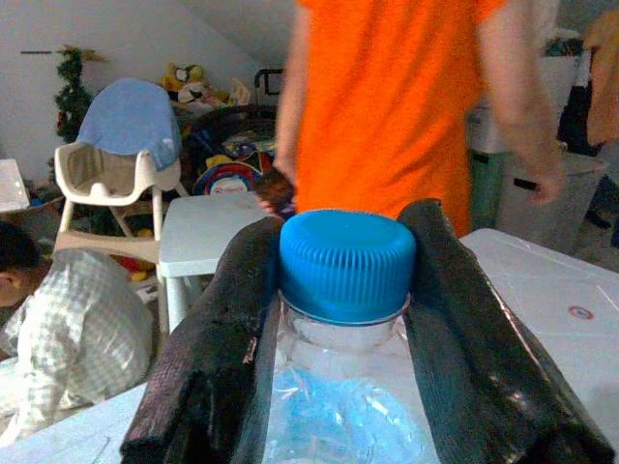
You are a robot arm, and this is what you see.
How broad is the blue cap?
about 2.7 cm
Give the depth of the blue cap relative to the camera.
about 7.5 cm
